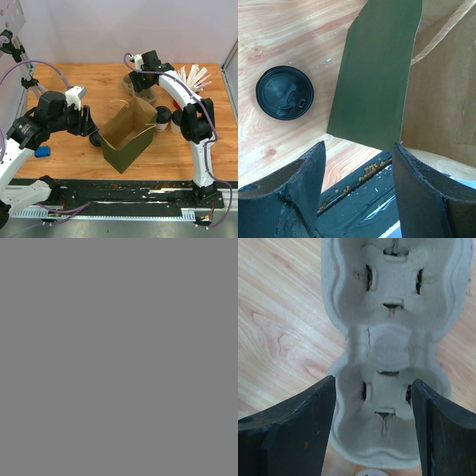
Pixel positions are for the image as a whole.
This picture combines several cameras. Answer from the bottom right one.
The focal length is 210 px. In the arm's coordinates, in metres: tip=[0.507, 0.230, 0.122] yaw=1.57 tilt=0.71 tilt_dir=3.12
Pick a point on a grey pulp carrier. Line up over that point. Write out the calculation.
Grey pulp carrier: at (391, 337)
Spot straight below the gripper: (374, 368)
Error right in the image ~ 0.014 m
Error up in the image ~ 0.029 m
Image right, in the arm's axes = (cos(yaw), sin(yaw)) = (cos(1.57), sin(1.57)) = (0.001, 1.000)
Image up, in the arm's axes = (-sin(yaw), cos(yaw)) = (-1.000, 0.001)
Move = error right * image right + error up * image up = 0.014 * (0.001, 1.000) + 0.029 * (-1.000, 0.001) = (-0.029, 0.014) m
Goal = tip + move = (0.507, 0.230) + (-0.029, 0.014) = (0.478, 0.244) m
Length of the move = sqrt((-0.029)**2 + 0.014**2) = 0.032 m
Lined up to begin with (within 0.02 m)? 0.032 >= 0.02, so no
